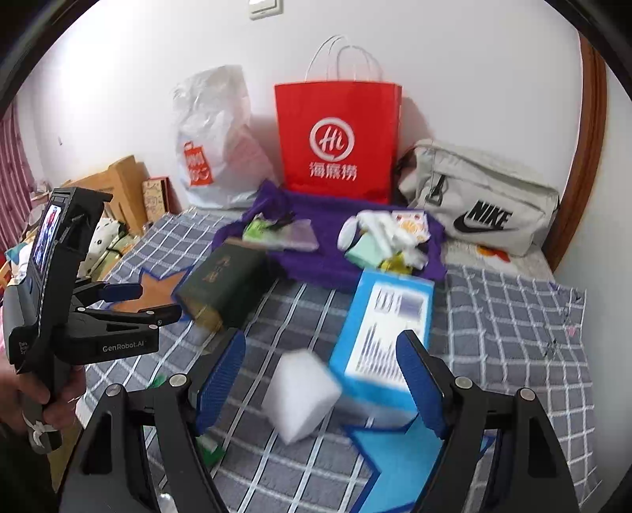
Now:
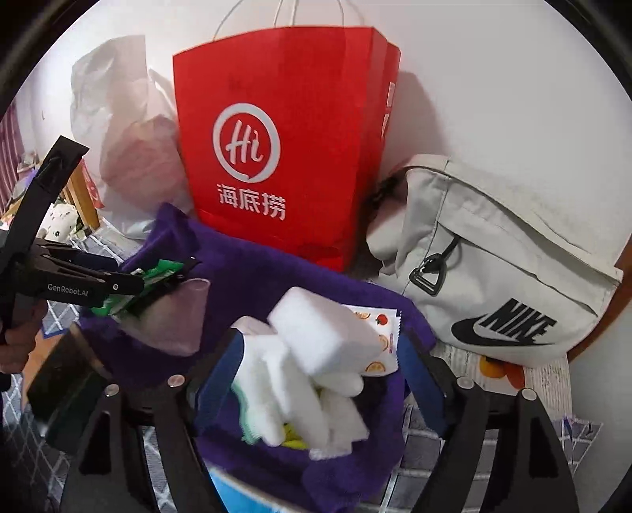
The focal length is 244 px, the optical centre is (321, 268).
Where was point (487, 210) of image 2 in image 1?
[455, 160]
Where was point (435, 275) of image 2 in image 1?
[437, 196]
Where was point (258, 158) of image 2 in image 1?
[340, 146]
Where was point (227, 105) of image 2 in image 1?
[321, 118]
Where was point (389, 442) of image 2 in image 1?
[438, 264]
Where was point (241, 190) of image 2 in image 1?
[328, 165]
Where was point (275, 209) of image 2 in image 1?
[350, 174]
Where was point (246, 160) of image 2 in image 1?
[332, 148]
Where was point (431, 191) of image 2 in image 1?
[427, 156]
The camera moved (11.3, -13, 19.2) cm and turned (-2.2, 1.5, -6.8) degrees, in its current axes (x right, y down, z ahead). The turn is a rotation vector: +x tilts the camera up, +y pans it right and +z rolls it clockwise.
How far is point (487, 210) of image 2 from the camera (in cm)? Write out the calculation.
Same point in image 1: (455, 160)
Lens distortion: too large to triangulate
Estimated depth ≈ 16.7 cm
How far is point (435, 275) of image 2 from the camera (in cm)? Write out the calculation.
Same point in image 1: (437, 196)
Lens distortion: too large to triangulate
Estimated depth ≈ 21.3 cm
